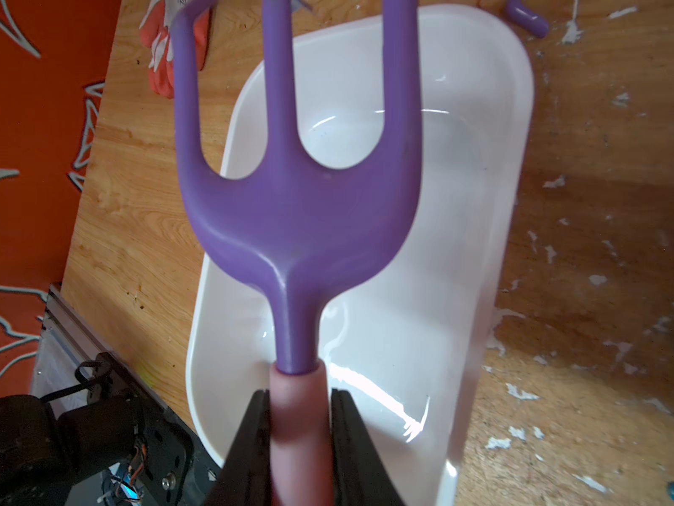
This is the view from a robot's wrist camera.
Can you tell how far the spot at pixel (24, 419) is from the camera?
20.9 centimeters
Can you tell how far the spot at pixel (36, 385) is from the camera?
43.4 centimeters
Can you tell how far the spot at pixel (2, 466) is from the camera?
18.3 centimeters
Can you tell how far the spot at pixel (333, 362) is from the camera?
20.8 centimeters
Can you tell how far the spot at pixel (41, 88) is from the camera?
37.4 centimeters
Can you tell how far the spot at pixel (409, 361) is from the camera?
18.7 centimeters
